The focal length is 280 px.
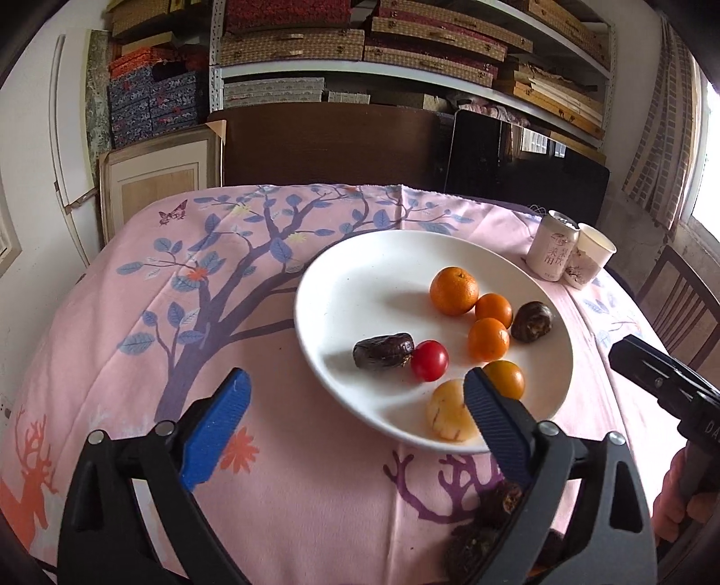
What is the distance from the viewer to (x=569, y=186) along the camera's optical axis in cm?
94.8

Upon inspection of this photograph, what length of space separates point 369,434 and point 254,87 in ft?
3.761

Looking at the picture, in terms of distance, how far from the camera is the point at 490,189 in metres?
0.969

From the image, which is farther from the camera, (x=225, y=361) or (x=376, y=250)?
(x=376, y=250)

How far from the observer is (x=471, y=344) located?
207 millimetres

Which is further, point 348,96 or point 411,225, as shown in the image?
point 348,96

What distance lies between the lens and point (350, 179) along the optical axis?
1001 millimetres

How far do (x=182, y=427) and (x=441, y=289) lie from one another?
0.221 meters

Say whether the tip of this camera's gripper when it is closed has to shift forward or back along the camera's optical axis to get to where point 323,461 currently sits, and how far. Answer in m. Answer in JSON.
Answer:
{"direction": "forward", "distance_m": 0.022}

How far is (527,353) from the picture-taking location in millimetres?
223

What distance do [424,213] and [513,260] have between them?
160 millimetres

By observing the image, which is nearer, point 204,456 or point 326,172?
point 204,456

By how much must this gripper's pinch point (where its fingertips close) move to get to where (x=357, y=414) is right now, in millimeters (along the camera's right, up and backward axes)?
(1, -32, -17)

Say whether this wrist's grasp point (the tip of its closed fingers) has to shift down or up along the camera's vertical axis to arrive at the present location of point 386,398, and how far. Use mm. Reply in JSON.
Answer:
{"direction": "down", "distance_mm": 37}

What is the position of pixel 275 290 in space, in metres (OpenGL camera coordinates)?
(-0.079, 0.006, -0.264)

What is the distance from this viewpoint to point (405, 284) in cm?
28.4

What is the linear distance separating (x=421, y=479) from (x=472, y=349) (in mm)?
108

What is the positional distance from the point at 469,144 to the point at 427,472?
1049mm

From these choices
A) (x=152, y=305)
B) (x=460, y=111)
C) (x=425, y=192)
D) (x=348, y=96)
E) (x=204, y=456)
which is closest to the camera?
(x=204, y=456)

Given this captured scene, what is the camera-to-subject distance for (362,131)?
2.935 ft

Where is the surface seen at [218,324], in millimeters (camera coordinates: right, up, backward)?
(-125, -26, -227)

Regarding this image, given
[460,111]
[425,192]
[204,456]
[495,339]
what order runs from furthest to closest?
[460,111] > [425,192] > [495,339] > [204,456]

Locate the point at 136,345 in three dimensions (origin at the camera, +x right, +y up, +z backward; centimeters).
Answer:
(-20.2, -4.5, -19.2)

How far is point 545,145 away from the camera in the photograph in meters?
0.837

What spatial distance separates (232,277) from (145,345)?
0.118 metres

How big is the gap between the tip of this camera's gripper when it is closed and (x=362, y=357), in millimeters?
60

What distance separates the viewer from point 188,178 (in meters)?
0.848
